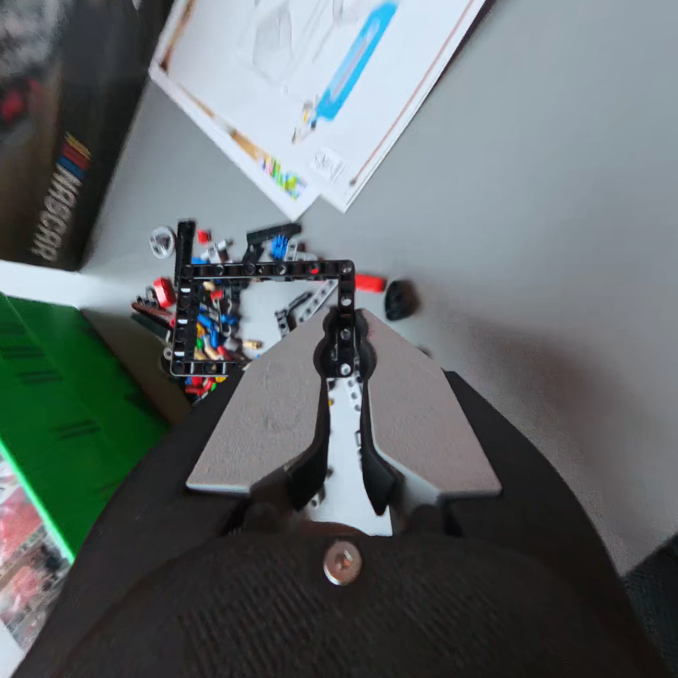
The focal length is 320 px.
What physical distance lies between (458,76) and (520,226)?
95 millimetres

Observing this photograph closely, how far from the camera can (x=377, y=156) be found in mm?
200

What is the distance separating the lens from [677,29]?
0.494ft

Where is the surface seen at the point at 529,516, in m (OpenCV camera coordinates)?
(0.036, 0.033, 0.059)

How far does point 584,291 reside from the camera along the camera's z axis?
16.5 cm

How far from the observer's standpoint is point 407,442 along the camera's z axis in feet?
0.240

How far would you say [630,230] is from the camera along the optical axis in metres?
0.159

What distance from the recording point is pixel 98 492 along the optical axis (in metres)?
0.177

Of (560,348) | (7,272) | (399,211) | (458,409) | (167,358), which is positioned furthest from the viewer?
(7,272)

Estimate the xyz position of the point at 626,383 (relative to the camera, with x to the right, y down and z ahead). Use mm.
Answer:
(149, 23, 160)

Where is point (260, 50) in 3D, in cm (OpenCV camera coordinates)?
(-5.3, -19.9, 22.2)

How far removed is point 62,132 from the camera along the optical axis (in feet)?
0.772

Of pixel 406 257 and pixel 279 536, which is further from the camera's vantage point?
pixel 406 257

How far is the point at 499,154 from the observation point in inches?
6.99

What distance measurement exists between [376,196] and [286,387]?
6.20 inches

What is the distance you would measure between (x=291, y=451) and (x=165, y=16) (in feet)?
1.143

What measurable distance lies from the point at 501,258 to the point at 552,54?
109 millimetres

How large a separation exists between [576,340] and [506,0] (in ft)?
0.626

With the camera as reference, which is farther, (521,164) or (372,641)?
(521,164)

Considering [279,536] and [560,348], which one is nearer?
[279,536]

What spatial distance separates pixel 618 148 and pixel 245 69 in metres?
0.238

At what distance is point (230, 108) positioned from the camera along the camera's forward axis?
234 millimetres

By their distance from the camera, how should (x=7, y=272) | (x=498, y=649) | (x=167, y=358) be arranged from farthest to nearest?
(x=7, y=272), (x=167, y=358), (x=498, y=649)
